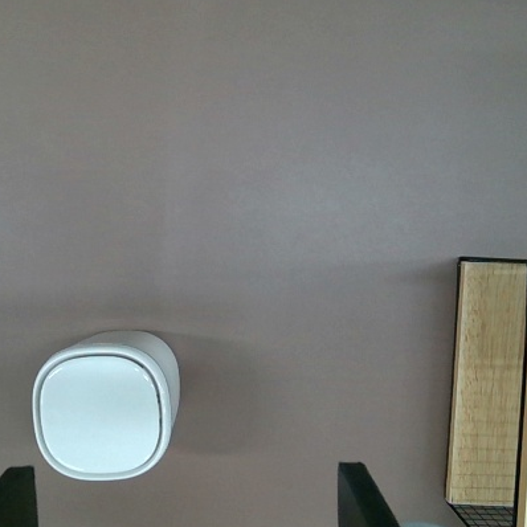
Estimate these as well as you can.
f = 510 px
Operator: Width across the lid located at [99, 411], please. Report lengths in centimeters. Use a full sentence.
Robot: Measured across, the lid located at [99, 411] comes to 12.0 cm.
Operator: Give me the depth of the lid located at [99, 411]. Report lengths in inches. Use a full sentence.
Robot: The lid located at [99, 411] lies at roughly 19.0 in from the camera.
